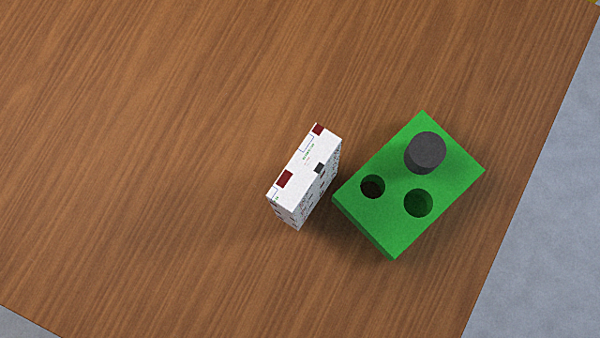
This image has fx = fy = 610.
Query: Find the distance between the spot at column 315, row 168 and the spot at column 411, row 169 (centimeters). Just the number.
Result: 21.8
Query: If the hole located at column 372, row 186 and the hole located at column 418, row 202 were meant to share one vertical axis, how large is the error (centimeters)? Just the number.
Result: 7.2
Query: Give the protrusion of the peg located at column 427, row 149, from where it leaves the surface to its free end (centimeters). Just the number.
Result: 5.6
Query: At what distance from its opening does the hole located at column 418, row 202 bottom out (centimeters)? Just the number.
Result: 5.1
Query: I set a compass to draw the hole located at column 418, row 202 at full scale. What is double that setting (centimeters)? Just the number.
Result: 4.5
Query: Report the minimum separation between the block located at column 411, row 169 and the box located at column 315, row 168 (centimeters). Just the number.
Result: 1.7
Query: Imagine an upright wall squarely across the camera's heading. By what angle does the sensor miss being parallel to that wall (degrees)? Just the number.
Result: 79
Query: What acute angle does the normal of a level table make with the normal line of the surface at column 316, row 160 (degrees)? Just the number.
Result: 0
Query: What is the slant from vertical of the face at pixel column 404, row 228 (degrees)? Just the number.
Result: 90
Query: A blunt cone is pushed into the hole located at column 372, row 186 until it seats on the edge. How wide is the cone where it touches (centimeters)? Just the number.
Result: 3.8
